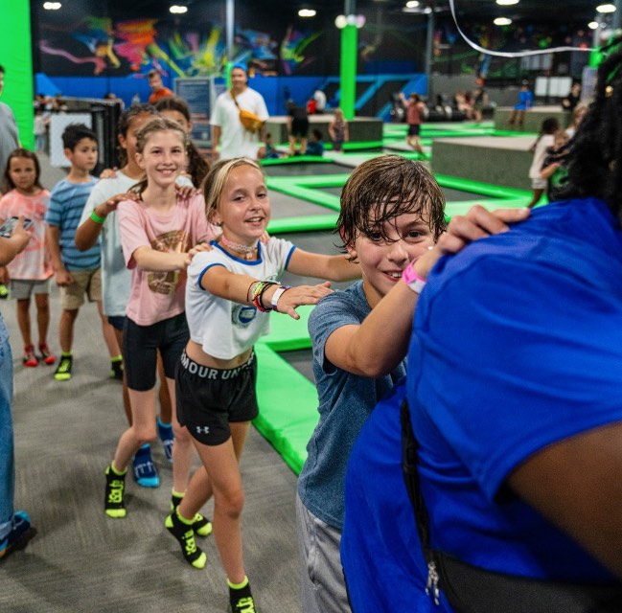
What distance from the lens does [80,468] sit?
3.20 m

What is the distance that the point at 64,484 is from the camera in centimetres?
307

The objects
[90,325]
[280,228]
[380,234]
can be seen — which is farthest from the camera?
[280,228]

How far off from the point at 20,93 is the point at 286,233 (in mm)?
3153

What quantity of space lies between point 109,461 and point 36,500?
398 mm

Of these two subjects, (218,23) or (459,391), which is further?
(218,23)

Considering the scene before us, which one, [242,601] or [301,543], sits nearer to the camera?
[301,543]

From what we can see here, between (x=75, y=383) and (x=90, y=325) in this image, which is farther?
(x=90, y=325)

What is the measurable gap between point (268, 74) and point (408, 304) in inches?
1110

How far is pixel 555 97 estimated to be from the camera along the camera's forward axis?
2867 centimetres

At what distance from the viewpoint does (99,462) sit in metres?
3.26

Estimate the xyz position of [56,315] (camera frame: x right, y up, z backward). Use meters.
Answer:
(-1.83, -0.07, -5.34)

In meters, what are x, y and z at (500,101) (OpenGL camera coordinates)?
(7.08, 7.67, -27.75)

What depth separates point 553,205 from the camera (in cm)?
78

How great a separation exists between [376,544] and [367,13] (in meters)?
30.1

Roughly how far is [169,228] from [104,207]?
0.30 metres

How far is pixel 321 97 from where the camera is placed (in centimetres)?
2395

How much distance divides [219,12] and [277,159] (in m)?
15.1

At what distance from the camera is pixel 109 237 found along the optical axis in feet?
10.6

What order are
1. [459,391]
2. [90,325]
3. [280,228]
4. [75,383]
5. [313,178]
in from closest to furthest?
[459,391]
[75,383]
[90,325]
[280,228]
[313,178]

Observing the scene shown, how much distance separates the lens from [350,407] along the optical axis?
4.12ft

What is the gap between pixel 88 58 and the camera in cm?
2414

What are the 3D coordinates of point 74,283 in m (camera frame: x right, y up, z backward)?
(-1.31, 0.12, -4.11)
